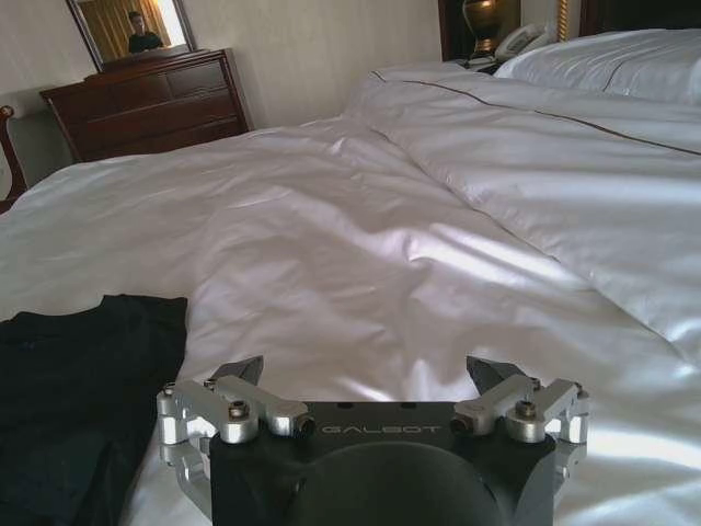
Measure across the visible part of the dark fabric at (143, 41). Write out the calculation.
Physical size ~ 21.6 cm
Endpoints: (129, 44), (161, 39)
Apparent size = sqrt((161 - 129)**2 + (44 - 39)**2) = 32 px
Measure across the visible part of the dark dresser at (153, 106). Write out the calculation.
Physical size ~ 114.9 cm
Endpoints: (61, 127), (237, 89)
Apparent size = sqrt((237 - 61)**2 + (127 - 89)**2) = 180 px
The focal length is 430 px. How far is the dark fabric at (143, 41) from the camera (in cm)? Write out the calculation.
Distance from the camera = focal length * physical size / apparent size = 430 * 21.6 / 32 = 290.2 cm
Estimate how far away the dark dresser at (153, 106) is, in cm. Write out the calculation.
Distance from the camera = focal length * physical size / apparent size = 430 * 114.9 / 180 = 274.5 cm
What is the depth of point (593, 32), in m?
1.61
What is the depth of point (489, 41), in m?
2.09
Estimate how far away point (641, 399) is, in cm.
31.0
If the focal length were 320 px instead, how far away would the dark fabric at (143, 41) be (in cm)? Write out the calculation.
Distance from the camera = focal length * physical size / apparent size = 320 * 21.6 / 32 = 216.0 cm
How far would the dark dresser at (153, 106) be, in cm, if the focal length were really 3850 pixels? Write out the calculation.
Distance from the camera = focal length * physical size / apparent size = 3850 * 114.9 / 180 = 2457.6 cm
